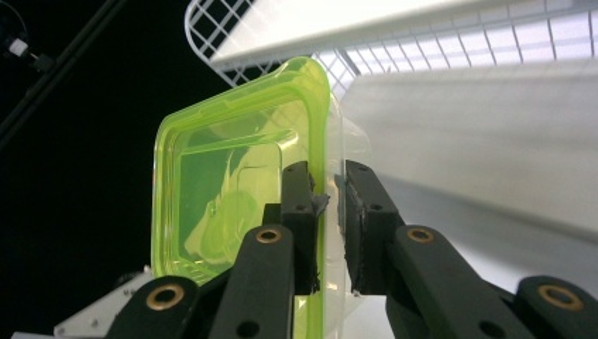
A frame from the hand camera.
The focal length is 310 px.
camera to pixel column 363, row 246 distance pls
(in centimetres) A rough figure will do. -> Its depth is about 8 cm.
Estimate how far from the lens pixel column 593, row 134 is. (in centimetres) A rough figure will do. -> It's about 23 cm away.
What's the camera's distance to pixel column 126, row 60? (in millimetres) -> Pixel column 126, row 60 sits about 1017 mm away.
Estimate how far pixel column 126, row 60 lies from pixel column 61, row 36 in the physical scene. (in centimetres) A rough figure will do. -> 18 cm
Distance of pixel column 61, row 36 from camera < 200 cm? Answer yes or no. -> yes
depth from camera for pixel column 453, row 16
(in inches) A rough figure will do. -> That's 5 in.
